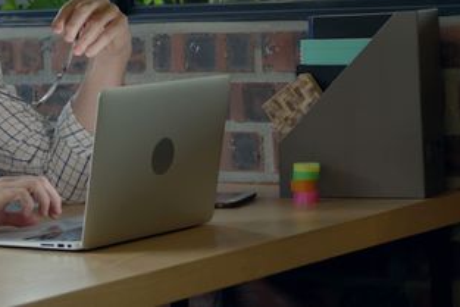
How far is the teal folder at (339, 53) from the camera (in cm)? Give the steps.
Edge pixels: (299, 44), (368, 44)
Actual size: about 11.9 cm
Apparent size = 368 - 299 = 69 px
Focal length: about 1470 px
Distance from the camera = focal length * actual size / apparent size = 1470 * 11.9 / 69 = 253.5 cm
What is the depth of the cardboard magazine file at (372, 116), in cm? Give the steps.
Edge pixels: (361, 14), (361, 198)
Actual size: about 30.5 cm
Apparent size = 198 - 14 = 184 px
Distance from the camera = focal length * actual size / apparent size = 1470 * 30.5 / 184 = 243.7 cm
